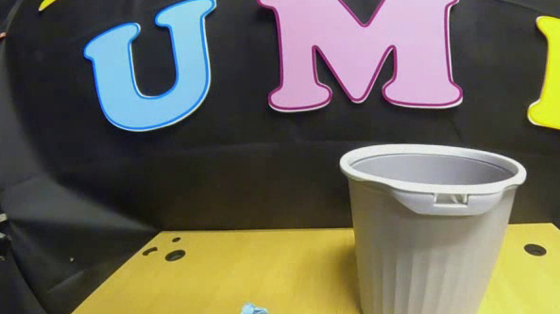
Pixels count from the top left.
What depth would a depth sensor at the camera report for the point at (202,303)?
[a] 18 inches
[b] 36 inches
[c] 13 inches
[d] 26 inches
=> a
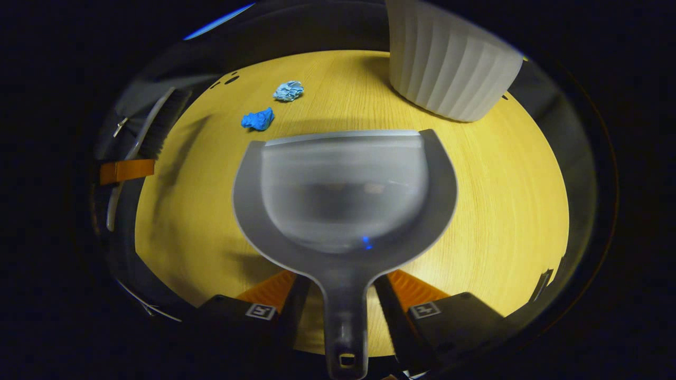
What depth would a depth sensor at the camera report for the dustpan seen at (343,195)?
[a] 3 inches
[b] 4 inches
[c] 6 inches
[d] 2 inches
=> c
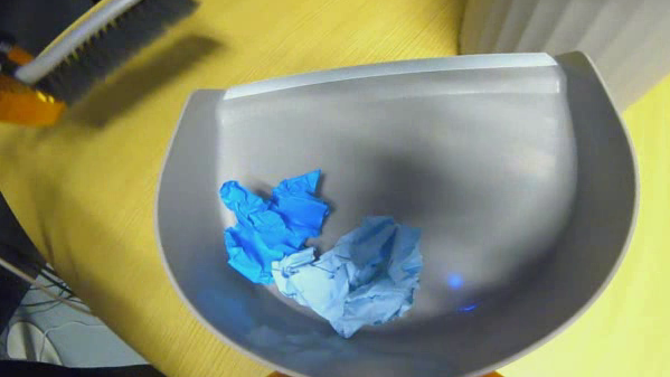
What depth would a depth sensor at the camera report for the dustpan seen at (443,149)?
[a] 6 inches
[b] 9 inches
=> a
